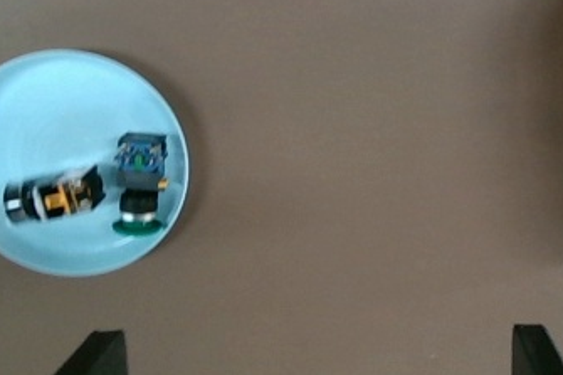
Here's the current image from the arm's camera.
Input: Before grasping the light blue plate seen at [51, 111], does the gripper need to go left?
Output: Yes
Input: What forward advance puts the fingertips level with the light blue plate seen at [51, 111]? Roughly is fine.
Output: 36cm
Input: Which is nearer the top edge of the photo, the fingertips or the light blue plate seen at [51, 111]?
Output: The light blue plate seen at [51, 111]
